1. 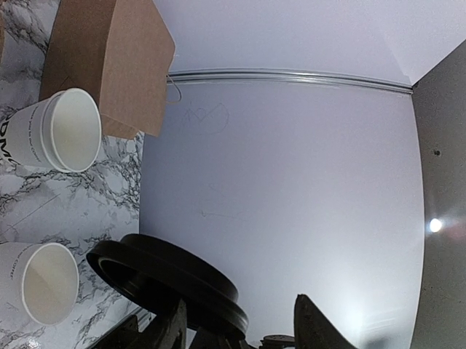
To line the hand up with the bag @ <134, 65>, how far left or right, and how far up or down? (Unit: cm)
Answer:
left: 17.9, then up: 11.2
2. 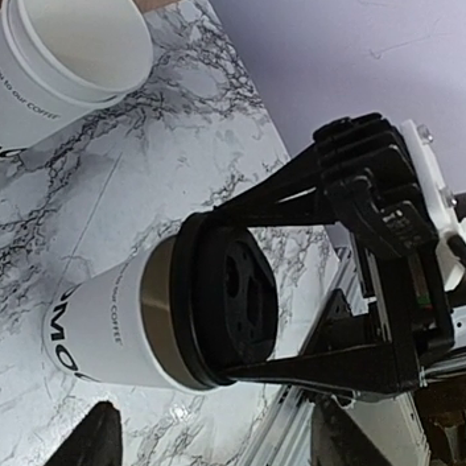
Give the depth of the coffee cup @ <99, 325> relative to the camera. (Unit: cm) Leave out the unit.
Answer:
21.7
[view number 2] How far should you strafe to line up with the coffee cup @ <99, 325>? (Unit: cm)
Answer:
left: 5.9
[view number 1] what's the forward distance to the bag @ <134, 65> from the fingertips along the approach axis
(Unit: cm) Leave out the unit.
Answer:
35.5
